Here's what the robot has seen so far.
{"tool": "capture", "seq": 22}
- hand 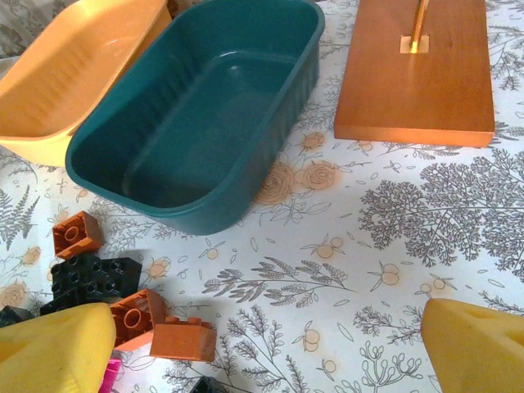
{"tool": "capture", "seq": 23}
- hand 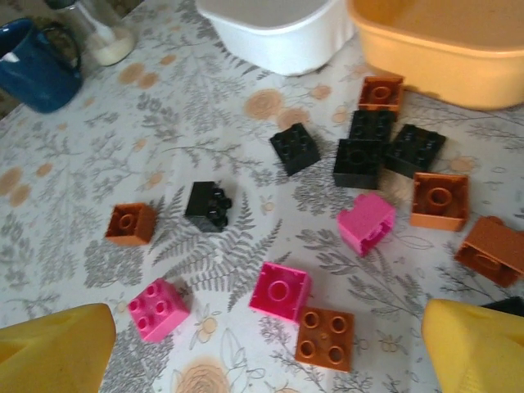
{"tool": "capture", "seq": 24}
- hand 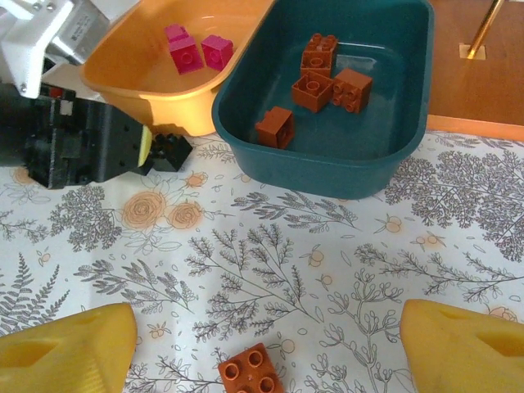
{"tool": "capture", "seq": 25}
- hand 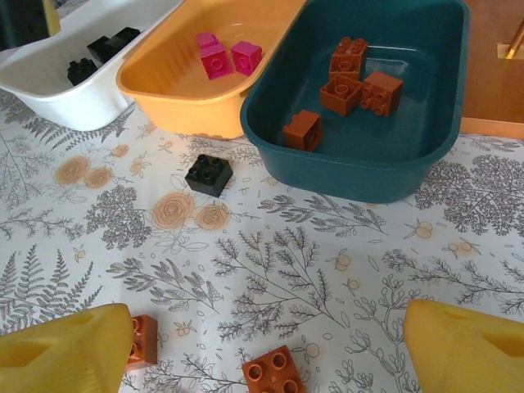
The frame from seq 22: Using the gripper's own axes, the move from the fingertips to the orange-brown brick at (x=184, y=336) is 2 inches left, 4 inches down and 3 inches forward.
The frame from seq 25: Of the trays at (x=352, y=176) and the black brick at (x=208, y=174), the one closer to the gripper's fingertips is the trays.
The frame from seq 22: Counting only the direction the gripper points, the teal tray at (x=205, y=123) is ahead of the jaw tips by 10 inches.
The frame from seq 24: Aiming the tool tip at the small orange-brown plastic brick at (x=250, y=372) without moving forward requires 0 inches left and 4 inches down.
